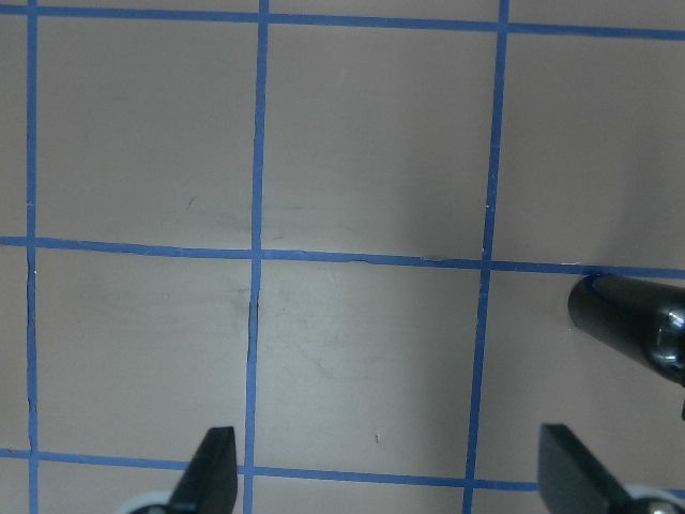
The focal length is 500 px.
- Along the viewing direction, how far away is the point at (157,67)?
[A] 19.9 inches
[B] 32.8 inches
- A
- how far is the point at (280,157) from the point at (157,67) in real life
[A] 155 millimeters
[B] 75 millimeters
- A
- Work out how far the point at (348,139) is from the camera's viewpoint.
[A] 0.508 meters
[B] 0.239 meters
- A
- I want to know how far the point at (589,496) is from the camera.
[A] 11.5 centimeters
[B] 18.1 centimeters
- A
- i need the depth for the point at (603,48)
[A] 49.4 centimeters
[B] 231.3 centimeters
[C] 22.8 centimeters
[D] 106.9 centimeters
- A
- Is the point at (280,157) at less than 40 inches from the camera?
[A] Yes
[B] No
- A
